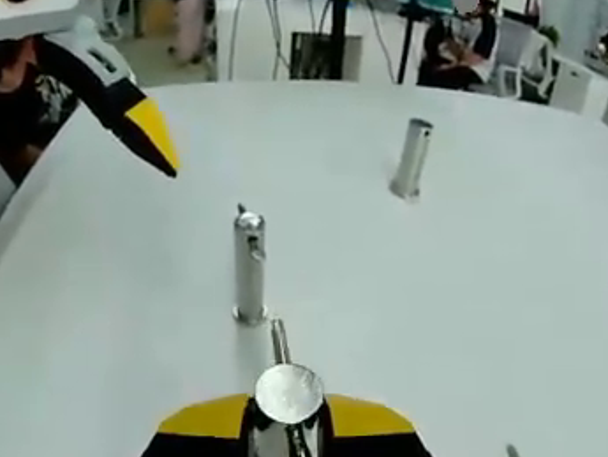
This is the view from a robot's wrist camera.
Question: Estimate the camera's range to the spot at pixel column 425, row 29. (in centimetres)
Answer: 198.7

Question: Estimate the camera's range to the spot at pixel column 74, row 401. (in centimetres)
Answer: 13.9

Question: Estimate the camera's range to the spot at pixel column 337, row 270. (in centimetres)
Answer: 23.1

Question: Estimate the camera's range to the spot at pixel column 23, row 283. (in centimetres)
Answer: 19.0

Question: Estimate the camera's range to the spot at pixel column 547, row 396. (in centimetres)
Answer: 16.3

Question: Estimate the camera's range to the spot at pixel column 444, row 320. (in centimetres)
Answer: 20.5

